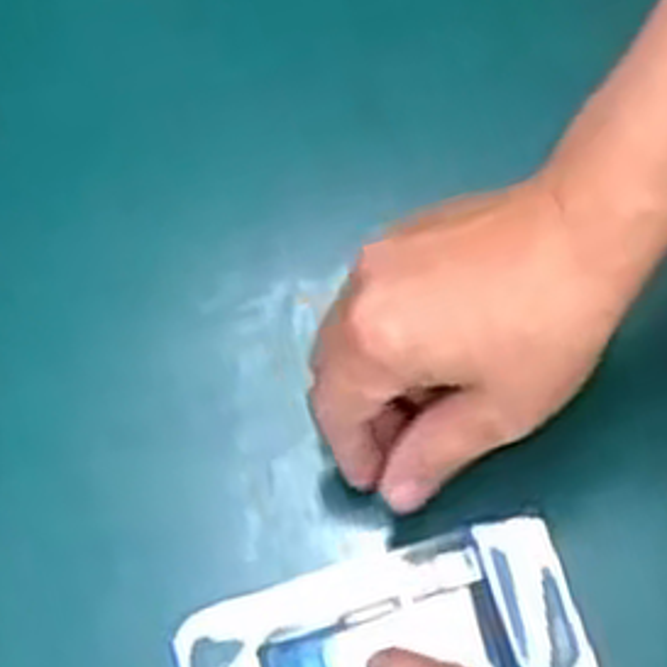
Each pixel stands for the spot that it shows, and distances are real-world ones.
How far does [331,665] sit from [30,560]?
11.1 centimetres

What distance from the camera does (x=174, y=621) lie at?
60.4 cm

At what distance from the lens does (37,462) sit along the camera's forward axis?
0.63 meters

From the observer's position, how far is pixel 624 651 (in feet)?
1.87

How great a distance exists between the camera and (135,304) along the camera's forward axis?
65.1cm

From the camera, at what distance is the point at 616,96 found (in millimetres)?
505

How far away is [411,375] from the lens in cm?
53.9

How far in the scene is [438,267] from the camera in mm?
529

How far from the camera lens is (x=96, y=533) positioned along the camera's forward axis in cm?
61.7

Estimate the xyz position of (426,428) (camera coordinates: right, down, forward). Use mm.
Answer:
(29, 30, 558)

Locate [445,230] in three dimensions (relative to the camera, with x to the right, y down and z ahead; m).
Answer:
(0.034, -0.031, 0.538)

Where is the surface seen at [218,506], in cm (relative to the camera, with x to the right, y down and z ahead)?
(-3.8, 5.8, 61.2)

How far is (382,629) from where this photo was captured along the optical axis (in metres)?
0.58

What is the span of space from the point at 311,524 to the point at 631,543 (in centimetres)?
11.0
